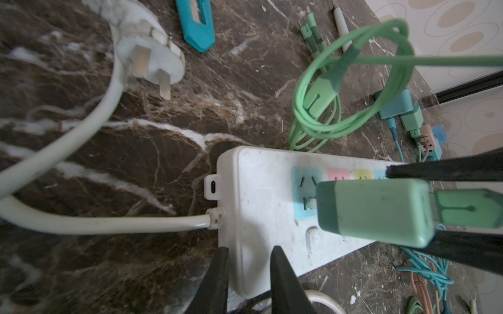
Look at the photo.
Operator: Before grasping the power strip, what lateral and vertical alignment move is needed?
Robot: 1.1 cm right, 2.7 cm up
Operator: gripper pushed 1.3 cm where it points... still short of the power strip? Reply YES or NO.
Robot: YES
